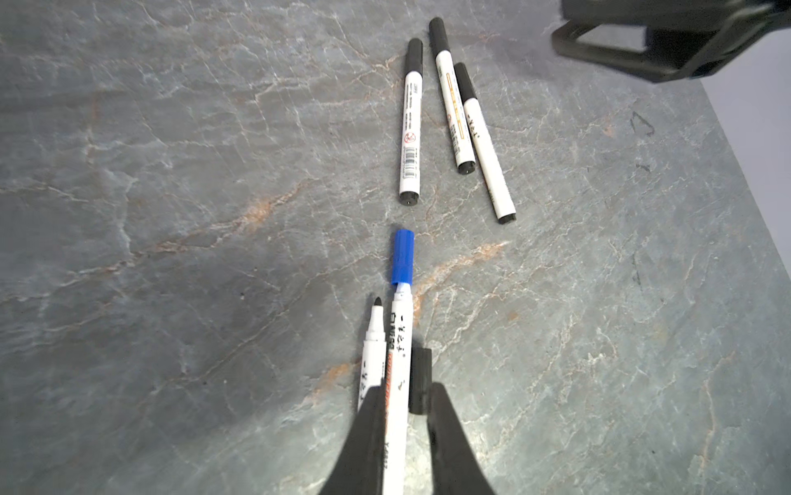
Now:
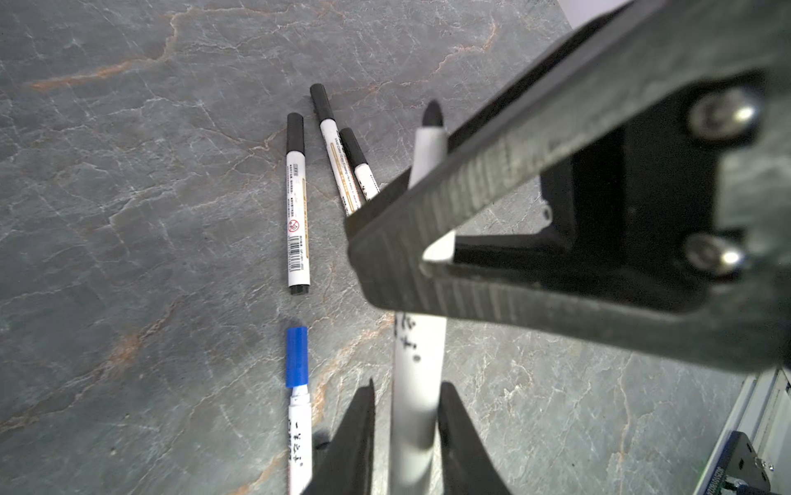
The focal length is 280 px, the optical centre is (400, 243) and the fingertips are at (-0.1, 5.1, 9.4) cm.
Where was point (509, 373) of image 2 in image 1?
[594, 339]
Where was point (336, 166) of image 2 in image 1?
[449, 95]
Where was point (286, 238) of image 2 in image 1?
[400, 149]
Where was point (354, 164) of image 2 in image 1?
[464, 98]
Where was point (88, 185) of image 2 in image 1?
[241, 63]
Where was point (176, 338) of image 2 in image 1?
[300, 214]
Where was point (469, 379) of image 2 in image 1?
[554, 332]
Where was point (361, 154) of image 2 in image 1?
[472, 90]
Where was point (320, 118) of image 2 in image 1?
[436, 51]
